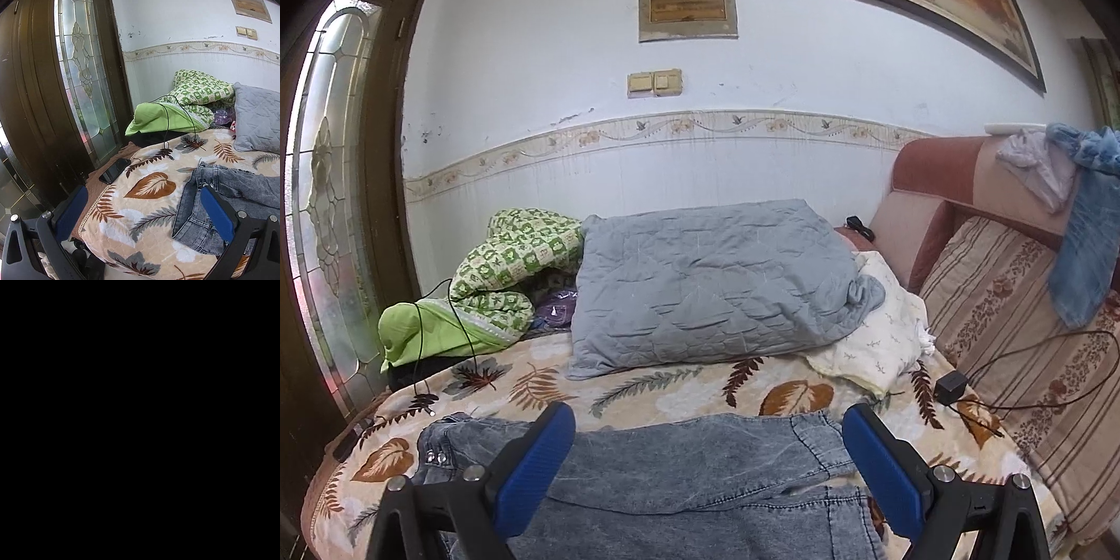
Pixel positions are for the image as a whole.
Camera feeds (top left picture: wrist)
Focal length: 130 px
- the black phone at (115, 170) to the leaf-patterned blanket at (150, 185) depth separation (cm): 10.1
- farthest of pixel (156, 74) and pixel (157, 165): pixel (156, 74)
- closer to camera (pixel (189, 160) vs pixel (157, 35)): pixel (189, 160)
